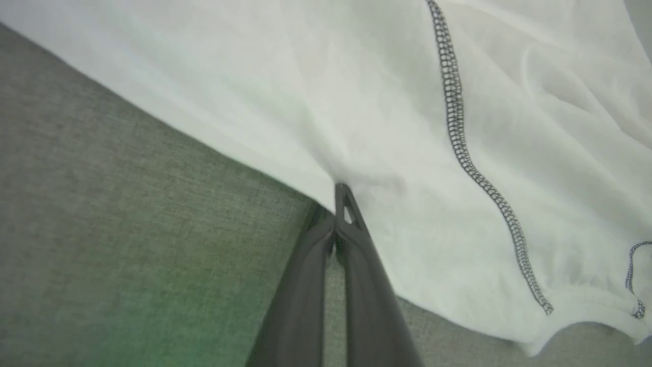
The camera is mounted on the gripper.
Q1. how far away is point (52, 139) from the camera in this shot
Answer in a sentence.
A1. It's 8.3 cm away.

Q2. how far away is the garment at (407, 102) from the camera in this shot
Answer in a sentence.
A2. It's 13.0 cm away.

Q3. how far away is point (498, 229) from the camera in this shot
Answer in a sentence.
A3. It's 15.0 cm away.

